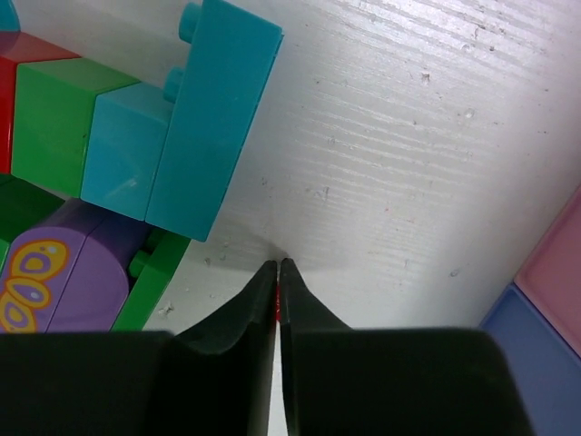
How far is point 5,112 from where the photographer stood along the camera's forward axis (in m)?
0.09

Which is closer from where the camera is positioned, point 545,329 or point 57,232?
point 57,232

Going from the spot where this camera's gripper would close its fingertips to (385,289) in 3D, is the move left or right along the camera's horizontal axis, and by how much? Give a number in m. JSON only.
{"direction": "right", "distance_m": 0.046}

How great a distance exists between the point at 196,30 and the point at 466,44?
0.08 meters

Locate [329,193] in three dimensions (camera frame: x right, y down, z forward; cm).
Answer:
(1.4, -1.0, 13.6)

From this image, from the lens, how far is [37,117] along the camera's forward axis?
0.09m

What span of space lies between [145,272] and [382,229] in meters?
0.09

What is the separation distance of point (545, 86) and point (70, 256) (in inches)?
6.47

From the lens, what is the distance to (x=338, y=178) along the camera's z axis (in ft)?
0.44

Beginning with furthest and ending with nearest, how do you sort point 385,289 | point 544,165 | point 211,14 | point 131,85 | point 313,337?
1. point 385,289
2. point 544,165
3. point 131,85
4. point 211,14
5. point 313,337

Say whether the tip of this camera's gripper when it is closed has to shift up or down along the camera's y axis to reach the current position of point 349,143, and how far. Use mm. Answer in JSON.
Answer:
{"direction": "up", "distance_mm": 47}

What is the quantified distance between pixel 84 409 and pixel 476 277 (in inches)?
6.25

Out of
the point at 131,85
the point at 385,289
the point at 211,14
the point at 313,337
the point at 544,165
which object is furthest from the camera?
the point at 385,289

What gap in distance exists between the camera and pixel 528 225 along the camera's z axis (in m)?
0.14

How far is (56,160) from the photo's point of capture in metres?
0.10

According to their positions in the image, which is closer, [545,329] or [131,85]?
[131,85]

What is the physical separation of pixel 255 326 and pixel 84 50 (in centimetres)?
10.2

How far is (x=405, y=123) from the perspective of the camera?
0.407 ft

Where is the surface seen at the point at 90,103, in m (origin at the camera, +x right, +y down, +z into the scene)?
(-0.052, -0.030, 0.091)

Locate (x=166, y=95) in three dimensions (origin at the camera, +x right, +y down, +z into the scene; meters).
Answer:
(-0.033, -0.033, 0.094)

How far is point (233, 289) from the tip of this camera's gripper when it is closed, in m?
0.02

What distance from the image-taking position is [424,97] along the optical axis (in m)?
0.12

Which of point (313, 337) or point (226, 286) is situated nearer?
point (313, 337)

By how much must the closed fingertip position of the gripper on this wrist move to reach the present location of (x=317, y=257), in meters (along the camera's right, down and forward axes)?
(0.016, -0.004, 0.000)

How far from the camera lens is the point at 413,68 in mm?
116

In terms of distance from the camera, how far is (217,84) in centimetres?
8.9

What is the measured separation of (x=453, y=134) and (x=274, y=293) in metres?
0.08
